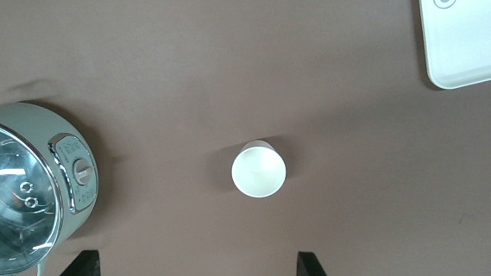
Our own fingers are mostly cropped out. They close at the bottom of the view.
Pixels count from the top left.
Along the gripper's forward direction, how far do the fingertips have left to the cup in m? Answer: Around 0.317m to go.
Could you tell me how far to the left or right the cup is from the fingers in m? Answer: That's 0.064m right.
